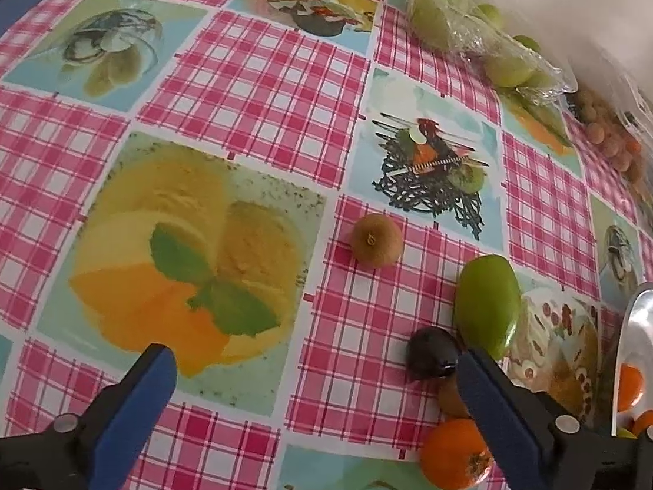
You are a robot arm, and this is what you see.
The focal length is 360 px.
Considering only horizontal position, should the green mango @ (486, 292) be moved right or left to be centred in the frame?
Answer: Left.
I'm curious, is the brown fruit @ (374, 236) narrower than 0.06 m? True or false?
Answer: True.
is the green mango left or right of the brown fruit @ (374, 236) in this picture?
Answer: Right.
